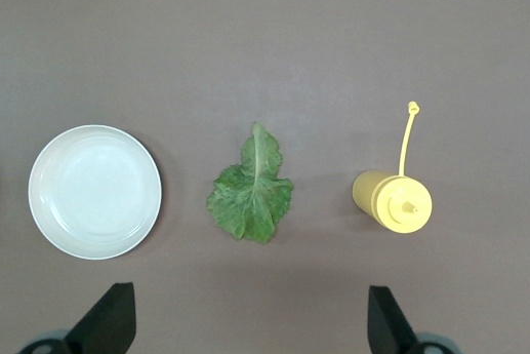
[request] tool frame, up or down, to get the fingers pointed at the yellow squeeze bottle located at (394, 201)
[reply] down
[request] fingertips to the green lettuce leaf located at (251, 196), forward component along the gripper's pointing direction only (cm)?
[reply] 41.3
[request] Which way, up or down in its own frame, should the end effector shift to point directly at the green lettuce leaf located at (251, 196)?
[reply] down
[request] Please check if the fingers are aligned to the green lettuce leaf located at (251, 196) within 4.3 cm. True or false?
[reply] False
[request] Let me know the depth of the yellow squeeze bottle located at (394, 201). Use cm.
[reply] 42.8
